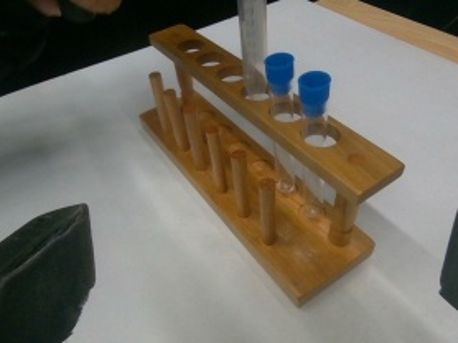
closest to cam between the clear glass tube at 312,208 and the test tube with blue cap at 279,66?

test tube with blue cap

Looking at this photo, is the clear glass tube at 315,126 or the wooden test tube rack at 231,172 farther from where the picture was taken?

wooden test tube rack

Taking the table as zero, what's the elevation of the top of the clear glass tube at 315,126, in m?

0.102

